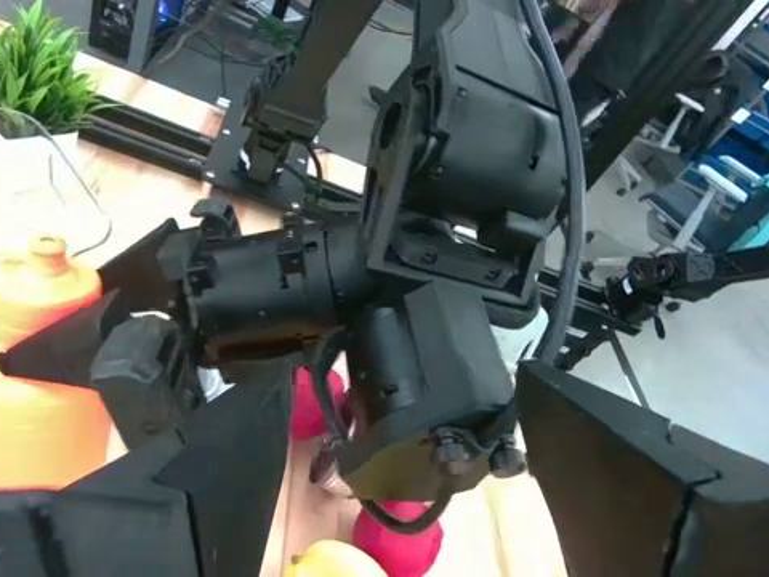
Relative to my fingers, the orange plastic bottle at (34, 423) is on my left.
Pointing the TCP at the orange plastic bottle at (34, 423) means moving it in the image down.
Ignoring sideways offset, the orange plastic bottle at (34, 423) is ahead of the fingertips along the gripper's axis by 95 millimetres.
